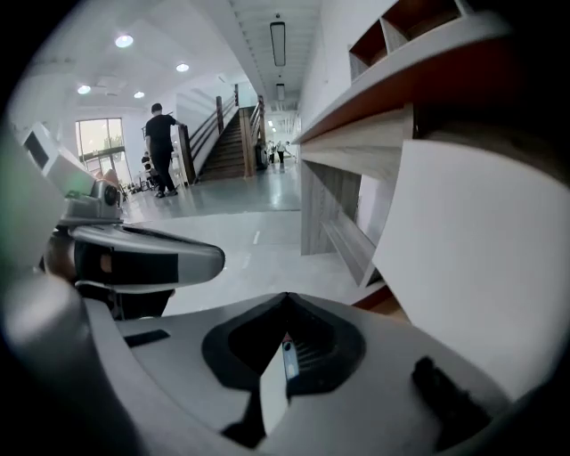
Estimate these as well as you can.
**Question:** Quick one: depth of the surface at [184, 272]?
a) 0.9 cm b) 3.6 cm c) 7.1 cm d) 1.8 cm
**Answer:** c

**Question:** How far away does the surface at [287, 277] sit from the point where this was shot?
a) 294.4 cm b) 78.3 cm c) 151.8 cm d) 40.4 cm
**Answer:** b

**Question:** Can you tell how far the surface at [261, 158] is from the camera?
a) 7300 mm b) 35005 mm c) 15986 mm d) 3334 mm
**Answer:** d

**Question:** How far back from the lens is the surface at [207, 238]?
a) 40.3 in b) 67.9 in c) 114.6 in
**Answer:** a

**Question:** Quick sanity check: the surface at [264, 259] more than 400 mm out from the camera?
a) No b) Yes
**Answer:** b

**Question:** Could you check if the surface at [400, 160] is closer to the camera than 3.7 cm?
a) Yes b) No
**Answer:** b

